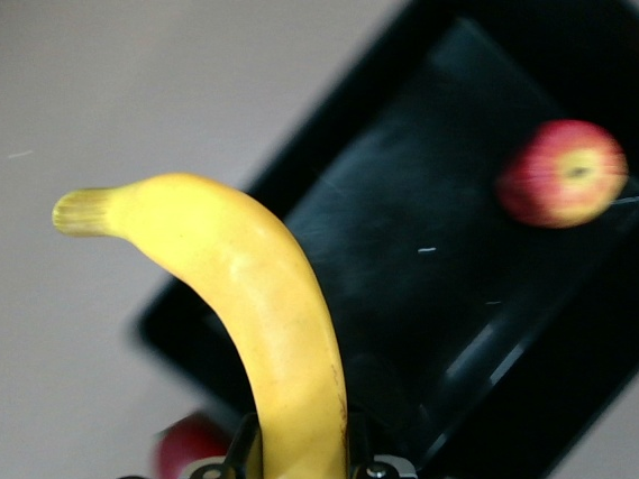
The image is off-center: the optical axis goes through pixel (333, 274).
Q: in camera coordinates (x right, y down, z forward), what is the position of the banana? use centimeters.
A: -4.0, -1.4, 13.2
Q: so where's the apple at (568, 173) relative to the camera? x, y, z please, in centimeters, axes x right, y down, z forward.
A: 15.0, -6.4, 27.6
